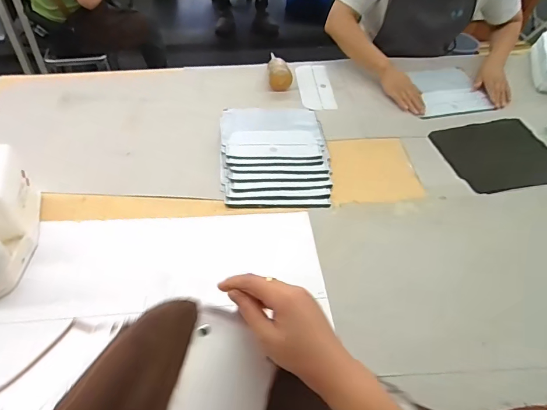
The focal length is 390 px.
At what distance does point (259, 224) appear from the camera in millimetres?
827

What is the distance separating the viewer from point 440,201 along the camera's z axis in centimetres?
88.9

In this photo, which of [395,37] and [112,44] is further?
[112,44]

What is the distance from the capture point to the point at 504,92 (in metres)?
1.192

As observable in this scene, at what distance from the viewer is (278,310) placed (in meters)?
0.331

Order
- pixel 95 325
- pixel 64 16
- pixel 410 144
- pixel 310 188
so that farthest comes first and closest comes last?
pixel 64 16
pixel 410 144
pixel 310 188
pixel 95 325

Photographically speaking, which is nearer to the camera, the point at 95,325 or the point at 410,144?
the point at 95,325

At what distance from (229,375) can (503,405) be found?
0.489 metres

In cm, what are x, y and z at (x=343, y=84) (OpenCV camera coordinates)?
(20.9, -36.8, 120.1)

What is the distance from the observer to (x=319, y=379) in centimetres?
31.8

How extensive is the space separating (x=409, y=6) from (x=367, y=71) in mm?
232

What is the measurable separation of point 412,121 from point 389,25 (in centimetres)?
36.7

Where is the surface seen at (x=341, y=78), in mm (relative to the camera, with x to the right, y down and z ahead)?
(204, -391, 1216)

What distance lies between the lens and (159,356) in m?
0.347

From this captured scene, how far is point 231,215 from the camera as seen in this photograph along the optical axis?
83.0cm

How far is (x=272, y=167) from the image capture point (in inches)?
36.97

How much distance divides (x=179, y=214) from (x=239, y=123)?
33.0 cm

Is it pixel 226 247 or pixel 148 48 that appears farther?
pixel 148 48

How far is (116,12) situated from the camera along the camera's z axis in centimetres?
180.6

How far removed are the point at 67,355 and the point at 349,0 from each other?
123.0 cm

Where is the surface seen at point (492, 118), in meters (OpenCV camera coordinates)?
(0.600, -0.241, 1.148)

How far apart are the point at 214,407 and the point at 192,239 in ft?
1.576

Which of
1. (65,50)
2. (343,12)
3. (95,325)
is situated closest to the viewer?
(95,325)
